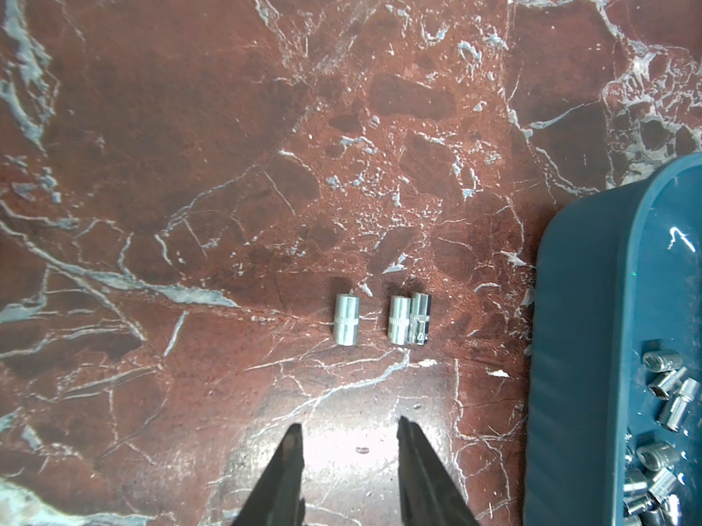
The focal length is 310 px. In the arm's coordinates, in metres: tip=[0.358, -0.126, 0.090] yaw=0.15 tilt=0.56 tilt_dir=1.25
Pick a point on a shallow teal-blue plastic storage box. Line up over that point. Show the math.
Shallow teal-blue plastic storage box: at (667, 265)
Where the gripper would land: (314, 363)
Error right in the picture ~ 0.252 m
Error up in the picture ~ 0.049 m
Picture right, in the arm's axes = (cos(yaw), sin(yaw)) = (cos(0.15), sin(0.15)) = (0.989, 0.149)
Picture up, in the arm's axes = (-sin(yaw), cos(yaw)) = (-0.149, 0.989)
Move = error right * picture right + error up * picture up = 0.252 * (0.989, 0.149) + 0.049 * (-0.149, 0.989) = (0.242, 0.086) m
Target = tip + move = (0.358, -0.126) + (0.242, 0.086) = (0.600, -0.040) m
Distance to move = sqrt(0.242**2 + 0.086**2) = 0.257 m
Lined up to begin with (within 0.02 m)? 0.257 >= 0.02, so no
